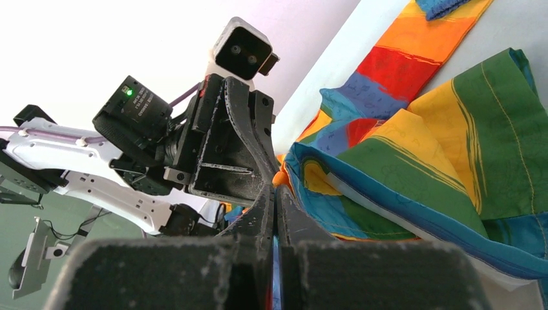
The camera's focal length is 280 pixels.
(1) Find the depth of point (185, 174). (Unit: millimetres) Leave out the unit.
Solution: 218
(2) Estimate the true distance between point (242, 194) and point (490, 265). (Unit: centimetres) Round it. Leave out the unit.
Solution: 17
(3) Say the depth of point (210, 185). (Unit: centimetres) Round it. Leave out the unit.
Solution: 21
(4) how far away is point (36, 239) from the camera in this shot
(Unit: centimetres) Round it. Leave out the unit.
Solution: 73
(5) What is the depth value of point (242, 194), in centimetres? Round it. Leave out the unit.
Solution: 19
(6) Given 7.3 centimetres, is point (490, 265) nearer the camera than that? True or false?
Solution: False.
